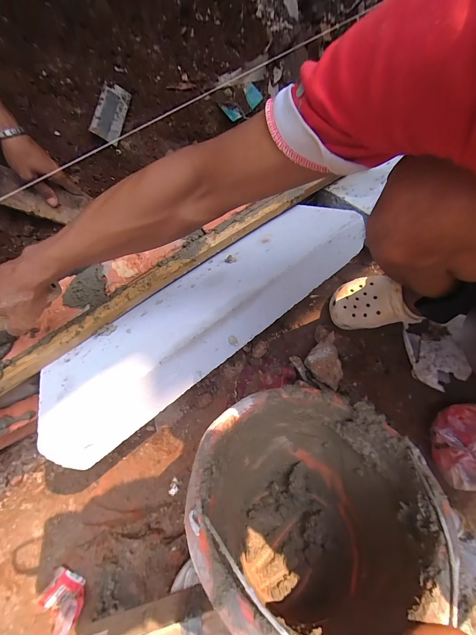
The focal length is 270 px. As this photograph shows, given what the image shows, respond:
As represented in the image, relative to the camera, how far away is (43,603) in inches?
17.22

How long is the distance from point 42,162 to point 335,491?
744 mm

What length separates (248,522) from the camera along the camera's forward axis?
0.382 meters

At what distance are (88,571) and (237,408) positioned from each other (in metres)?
0.412

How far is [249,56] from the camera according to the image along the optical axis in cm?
60.9

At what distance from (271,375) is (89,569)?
45.0 centimetres

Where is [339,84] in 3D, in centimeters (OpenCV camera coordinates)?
(6.7, -15.4, 17.8)

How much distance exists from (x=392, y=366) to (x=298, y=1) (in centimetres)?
87.6

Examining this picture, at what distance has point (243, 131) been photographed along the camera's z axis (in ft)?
0.765

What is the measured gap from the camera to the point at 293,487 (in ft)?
1.291

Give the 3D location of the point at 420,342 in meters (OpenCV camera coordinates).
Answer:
(0.376, 0.052, 0.554)

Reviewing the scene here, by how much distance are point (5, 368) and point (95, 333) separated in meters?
0.141

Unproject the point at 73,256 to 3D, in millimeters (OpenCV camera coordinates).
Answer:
(-191, -71, 313)

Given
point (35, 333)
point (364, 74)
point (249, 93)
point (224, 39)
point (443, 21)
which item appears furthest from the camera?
point (249, 93)

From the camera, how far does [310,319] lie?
0.586 meters

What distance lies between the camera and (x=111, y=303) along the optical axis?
470mm

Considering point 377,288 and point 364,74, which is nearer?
point 364,74

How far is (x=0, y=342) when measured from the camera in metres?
0.449

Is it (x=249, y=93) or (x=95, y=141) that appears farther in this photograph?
(x=249, y=93)

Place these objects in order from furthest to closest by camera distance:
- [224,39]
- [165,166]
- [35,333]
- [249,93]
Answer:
[249,93]
[224,39]
[35,333]
[165,166]

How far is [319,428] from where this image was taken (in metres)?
0.385

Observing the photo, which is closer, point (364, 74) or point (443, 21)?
point (443, 21)

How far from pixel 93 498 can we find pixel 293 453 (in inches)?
14.70
